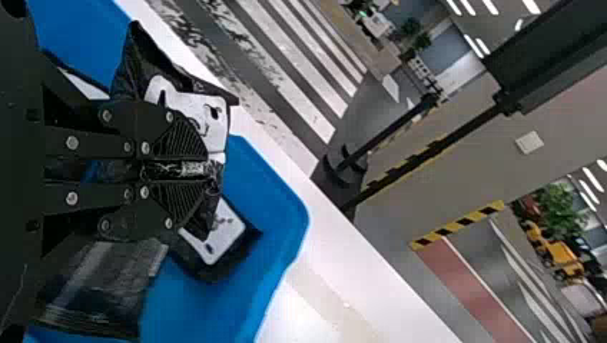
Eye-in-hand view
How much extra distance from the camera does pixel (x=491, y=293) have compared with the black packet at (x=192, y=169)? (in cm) 337
